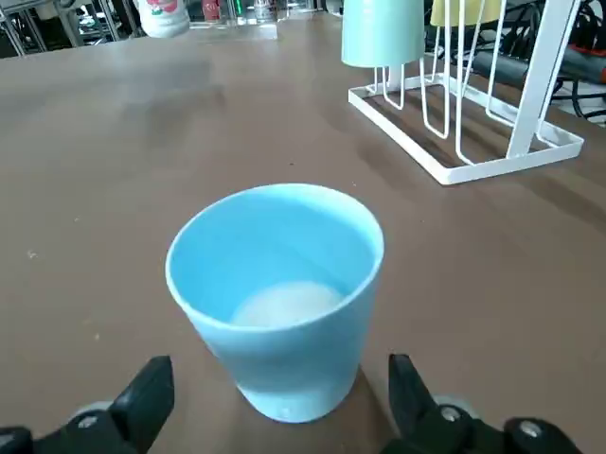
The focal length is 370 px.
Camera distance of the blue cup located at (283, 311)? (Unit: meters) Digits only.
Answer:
0.169
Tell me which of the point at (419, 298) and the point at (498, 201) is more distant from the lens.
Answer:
point at (498, 201)
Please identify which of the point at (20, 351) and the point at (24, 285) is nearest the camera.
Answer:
point at (20, 351)
